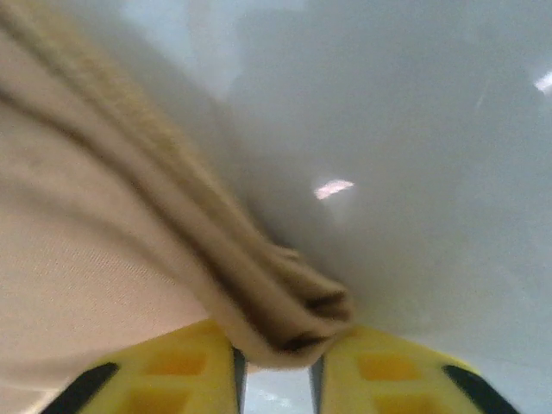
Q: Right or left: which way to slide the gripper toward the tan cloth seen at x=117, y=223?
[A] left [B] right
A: A
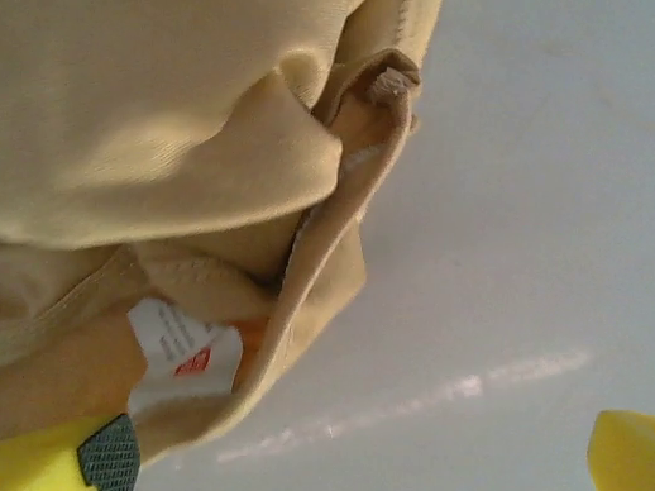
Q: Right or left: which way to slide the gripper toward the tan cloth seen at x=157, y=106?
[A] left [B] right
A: A
